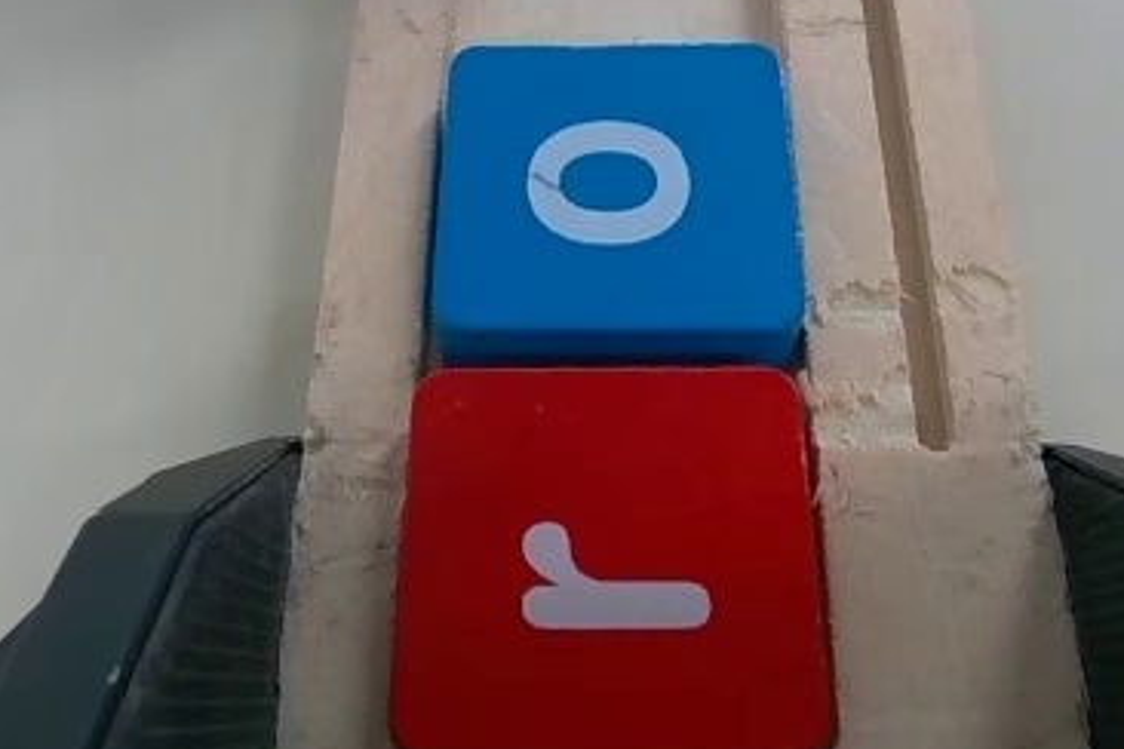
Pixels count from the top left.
[request] Hey, how wide's the blue tile @ 615,216? Answer in a sentence.
[reply] The true width of the blue tile @ 615,216 is 3.3 cm.
[request] How far does the camera sit from the blue tile @ 615,216? Answer in a sentence.
[reply] Relative to the camera, the blue tile @ 615,216 sits at a depth of 10.7 cm.
[request] Say the depth of the red tile @ 661,640. Answer in a sentence.
[reply] From the viewpoint of this photo, the red tile @ 661,640 is 8.7 cm away.
